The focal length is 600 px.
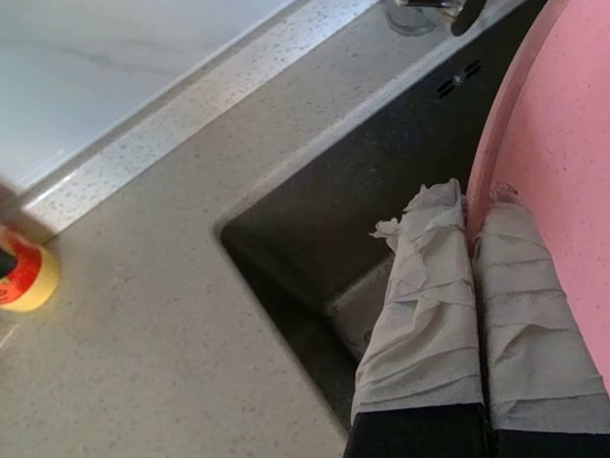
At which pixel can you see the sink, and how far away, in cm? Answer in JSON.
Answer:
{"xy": [348, 206], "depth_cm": 59.7}

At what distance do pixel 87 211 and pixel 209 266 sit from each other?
0.468ft

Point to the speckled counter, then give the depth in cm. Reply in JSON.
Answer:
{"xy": [164, 373], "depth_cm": 47.6}

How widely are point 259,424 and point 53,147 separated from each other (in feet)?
0.930

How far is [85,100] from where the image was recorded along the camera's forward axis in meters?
0.514

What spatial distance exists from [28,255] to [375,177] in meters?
0.305

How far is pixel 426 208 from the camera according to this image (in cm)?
11.8

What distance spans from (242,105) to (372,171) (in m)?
0.137

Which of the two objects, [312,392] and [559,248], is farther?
[312,392]

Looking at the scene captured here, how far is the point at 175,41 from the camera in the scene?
517 millimetres

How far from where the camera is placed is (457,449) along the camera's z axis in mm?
75

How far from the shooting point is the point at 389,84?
0.536 meters

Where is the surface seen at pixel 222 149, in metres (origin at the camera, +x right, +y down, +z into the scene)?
(-0.072, -0.072, 0.564)

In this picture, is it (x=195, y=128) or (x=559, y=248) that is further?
(x=195, y=128)

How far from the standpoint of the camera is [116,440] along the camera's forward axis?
46.3 cm

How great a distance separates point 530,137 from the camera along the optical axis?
0.135 meters

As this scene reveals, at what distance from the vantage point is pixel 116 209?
0.571 meters

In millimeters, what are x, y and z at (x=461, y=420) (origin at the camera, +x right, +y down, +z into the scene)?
(21, 26, 78)
